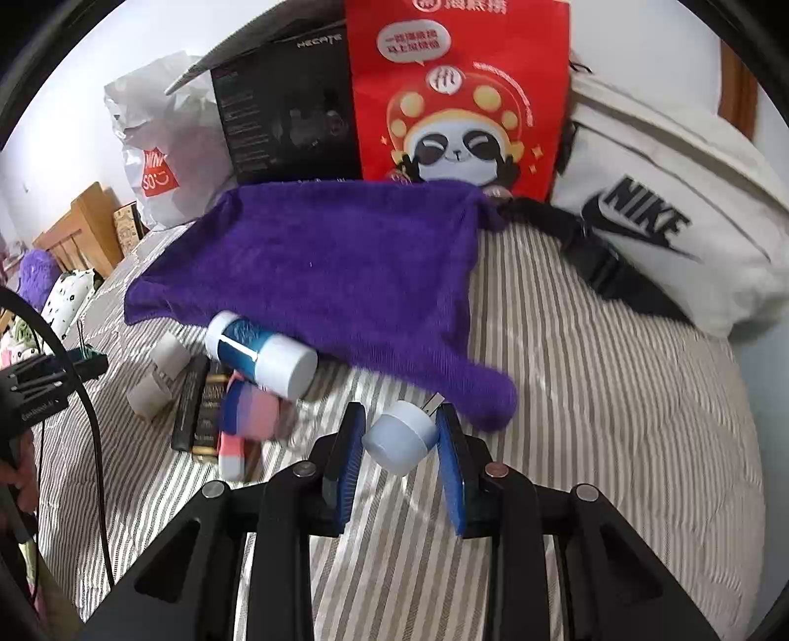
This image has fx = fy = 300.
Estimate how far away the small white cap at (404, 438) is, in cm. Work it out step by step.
Real span ≈ 2.3 cm
Opposite edges: (379, 415), (425, 457)
Apparent span = √((425 - 379)² + (457 - 415)²) = 62 px
Depth = focal length × real span / apparent span = 300 × 2.3 / 62 = 11.1 cm
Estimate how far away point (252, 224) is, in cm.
33.7
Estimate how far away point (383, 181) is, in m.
0.332
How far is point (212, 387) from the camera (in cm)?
18.5
